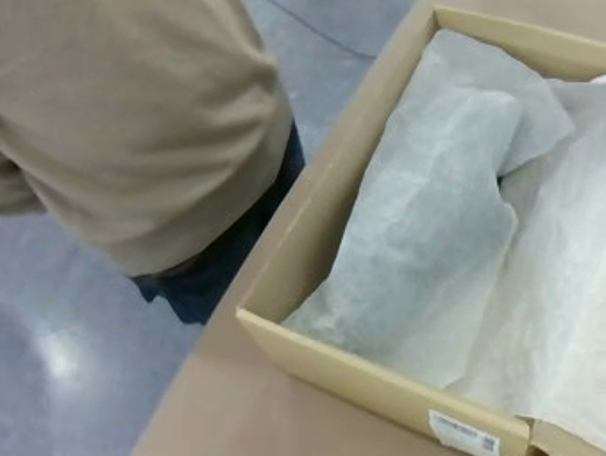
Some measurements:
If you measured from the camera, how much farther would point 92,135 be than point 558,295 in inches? 8.6
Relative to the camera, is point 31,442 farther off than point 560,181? yes
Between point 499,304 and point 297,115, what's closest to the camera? point 499,304
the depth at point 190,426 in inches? 21.0
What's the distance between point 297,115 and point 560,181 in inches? 59.9
